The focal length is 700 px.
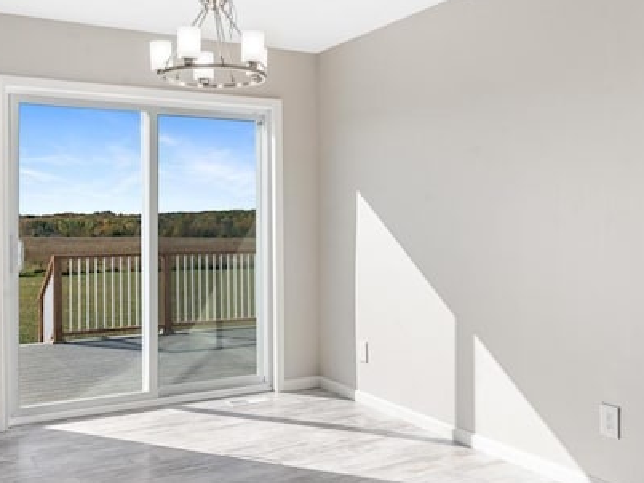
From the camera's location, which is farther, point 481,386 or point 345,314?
point 345,314

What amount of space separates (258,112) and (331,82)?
22.5 inches

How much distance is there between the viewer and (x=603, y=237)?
316cm

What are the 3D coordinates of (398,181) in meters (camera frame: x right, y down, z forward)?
(0.47, -0.37, 4.37)

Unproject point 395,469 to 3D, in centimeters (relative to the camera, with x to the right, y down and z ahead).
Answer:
(36, 114, 353)

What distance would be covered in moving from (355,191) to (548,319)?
1764 millimetres

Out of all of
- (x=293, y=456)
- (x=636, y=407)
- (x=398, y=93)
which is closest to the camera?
(x=636, y=407)

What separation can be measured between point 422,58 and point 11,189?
260 centimetres

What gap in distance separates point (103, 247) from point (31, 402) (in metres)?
1.06

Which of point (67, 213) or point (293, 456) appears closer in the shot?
point (293, 456)

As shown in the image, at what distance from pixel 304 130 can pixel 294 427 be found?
214 centimetres

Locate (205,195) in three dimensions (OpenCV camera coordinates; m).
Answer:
(-0.82, -0.32, 4.89)

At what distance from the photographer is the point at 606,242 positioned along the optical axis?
315 cm

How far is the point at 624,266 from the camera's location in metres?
3.08

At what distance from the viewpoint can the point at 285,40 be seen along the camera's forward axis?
4762 millimetres

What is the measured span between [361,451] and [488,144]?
1766 mm

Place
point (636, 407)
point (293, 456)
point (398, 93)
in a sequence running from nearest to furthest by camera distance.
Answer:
point (636, 407)
point (293, 456)
point (398, 93)

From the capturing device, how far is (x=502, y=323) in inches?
144

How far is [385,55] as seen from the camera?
445 cm

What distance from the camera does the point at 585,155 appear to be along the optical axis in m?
3.23

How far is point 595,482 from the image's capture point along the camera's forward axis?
3.21 m

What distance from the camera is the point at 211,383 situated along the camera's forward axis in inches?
193
